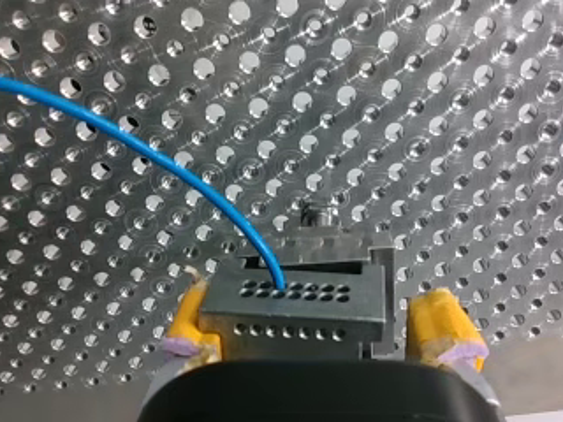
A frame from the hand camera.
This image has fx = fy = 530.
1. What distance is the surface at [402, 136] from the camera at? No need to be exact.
24 centimeters
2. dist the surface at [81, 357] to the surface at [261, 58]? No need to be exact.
20 centimeters
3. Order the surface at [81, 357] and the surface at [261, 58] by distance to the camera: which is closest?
the surface at [261, 58]
